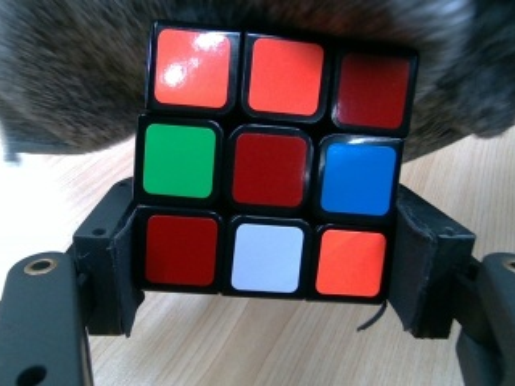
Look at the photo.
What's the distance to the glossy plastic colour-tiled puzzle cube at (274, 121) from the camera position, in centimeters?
8.0

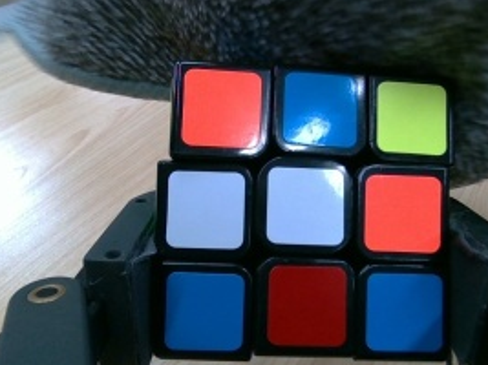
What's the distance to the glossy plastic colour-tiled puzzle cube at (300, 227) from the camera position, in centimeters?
8.1

